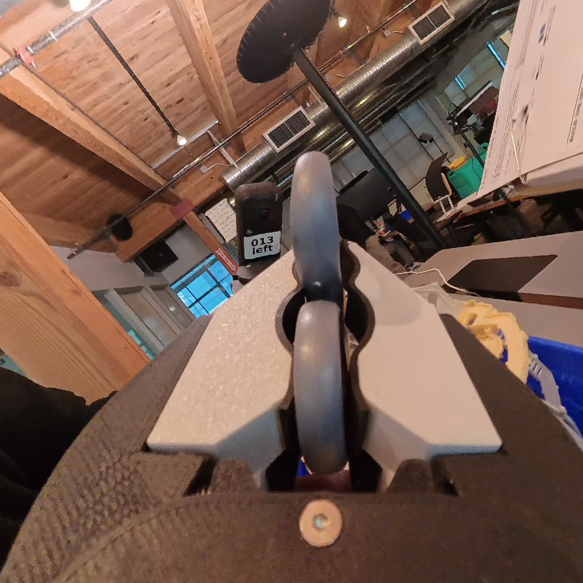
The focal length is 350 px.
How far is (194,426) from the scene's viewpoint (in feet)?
0.227

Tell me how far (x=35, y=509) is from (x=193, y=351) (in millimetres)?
36

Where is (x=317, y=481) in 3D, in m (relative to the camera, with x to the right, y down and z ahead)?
(0.017, 0.107, 0.202)

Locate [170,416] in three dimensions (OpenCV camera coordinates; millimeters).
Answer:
(-22, 24, 71)

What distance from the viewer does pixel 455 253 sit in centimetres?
91.0

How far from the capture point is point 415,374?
0.247ft

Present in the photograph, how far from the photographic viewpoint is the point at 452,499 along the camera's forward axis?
0.051m

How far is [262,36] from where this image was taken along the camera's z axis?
1.159 m

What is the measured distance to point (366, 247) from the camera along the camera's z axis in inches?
139.93

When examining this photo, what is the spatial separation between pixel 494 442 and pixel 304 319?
46 millimetres

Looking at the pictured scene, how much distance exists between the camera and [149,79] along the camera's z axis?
346.8 cm

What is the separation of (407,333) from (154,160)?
5385mm

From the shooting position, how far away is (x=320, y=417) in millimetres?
74

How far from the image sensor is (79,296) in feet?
3.354

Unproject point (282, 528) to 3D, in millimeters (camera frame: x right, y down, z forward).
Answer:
(-1, 33, 50)
